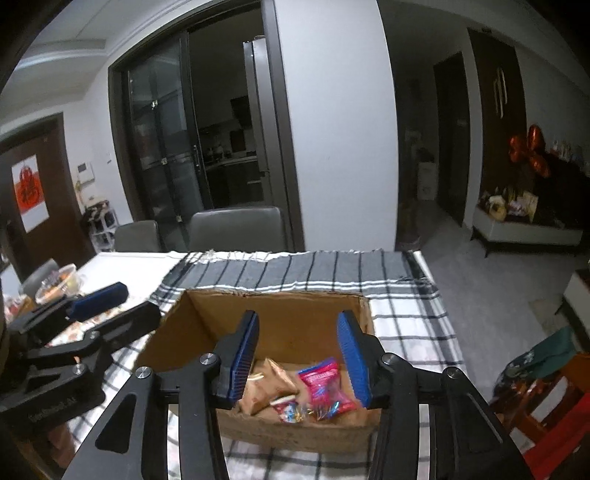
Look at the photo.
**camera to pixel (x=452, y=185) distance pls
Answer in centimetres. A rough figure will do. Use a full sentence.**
Looking through the camera, pixel (x=452, y=185) is about 234 centimetres away.

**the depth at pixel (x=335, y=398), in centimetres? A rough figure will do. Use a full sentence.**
Pixel (x=335, y=398) has a depth from the camera of 24 centimetres.

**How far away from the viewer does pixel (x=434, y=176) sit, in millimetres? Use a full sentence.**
Seen from the camera, pixel (x=434, y=176) lies at a depth of 2746 millimetres.

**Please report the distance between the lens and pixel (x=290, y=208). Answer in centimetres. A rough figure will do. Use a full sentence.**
Pixel (x=290, y=208) has a depth from the camera of 140 centimetres.

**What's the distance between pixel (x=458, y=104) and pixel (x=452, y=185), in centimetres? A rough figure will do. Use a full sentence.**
The direct distance between pixel (x=458, y=104) and pixel (x=452, y=185) works out to 108 centimetres.

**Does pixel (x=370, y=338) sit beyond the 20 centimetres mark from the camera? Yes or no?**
No

